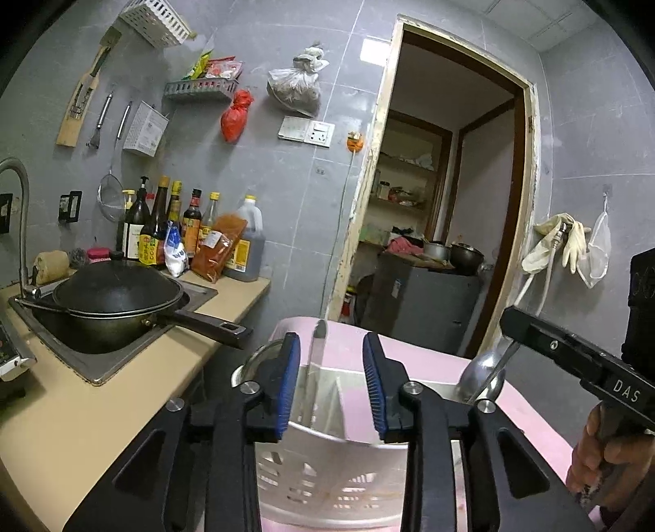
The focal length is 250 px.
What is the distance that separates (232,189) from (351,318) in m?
1.343

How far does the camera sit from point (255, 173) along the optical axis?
74.2 centimetres

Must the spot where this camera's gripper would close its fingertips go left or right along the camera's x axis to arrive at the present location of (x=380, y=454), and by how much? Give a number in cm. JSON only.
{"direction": "right", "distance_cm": 2.6}

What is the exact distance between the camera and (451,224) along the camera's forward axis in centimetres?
179.4

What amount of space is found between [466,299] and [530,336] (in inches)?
52.37

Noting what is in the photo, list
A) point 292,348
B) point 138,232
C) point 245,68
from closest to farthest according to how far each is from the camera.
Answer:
point 292,348 < point 138,232 < point 245,68

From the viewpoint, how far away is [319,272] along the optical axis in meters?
0.823

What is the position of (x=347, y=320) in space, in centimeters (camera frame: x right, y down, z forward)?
(13.5, 32.2, 182.3)

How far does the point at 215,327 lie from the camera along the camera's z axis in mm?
303

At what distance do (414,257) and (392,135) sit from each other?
127.0 cm

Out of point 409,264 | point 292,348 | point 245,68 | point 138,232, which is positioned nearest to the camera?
point 292,348

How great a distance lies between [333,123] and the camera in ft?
2.348

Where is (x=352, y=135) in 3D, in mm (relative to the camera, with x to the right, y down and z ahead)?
(76, -451, 713)

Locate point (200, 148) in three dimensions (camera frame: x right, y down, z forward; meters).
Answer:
(-0.449, -0.447, 0.712)

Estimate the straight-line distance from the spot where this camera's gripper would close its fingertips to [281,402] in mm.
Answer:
59

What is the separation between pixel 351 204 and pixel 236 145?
43.7 centimetres

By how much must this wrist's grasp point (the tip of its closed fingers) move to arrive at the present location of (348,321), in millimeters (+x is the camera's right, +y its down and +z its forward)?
(148, 301, 1700)

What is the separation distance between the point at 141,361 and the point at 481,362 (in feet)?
1.257

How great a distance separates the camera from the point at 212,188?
745mm

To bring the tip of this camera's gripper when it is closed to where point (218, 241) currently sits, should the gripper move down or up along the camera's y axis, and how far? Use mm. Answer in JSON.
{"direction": "up", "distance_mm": 133}

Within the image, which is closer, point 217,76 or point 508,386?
point 508,386

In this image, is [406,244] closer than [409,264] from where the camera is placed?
No

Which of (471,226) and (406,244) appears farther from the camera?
(406,244)

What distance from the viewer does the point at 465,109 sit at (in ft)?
4.956

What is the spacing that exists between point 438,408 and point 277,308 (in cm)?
80.3

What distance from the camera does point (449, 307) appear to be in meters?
1.255

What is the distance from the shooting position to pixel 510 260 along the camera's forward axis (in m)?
0.870
